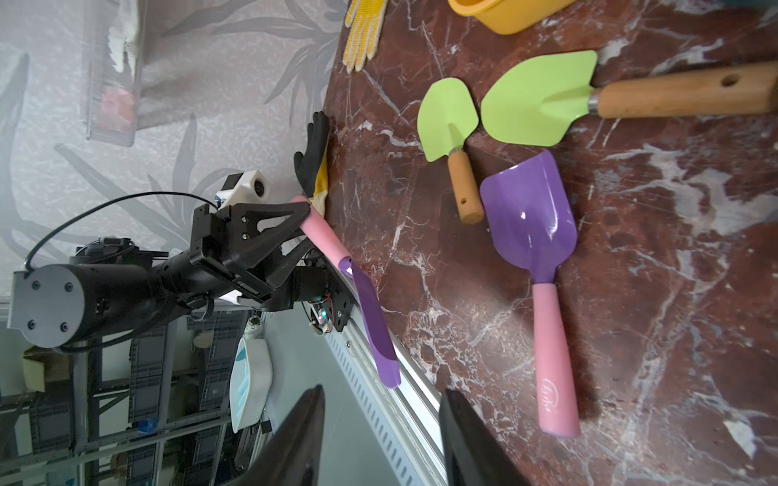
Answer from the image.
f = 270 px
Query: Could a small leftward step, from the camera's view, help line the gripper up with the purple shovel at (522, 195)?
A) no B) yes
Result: A) no
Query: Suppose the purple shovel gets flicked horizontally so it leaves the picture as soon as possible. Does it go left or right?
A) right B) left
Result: A) right
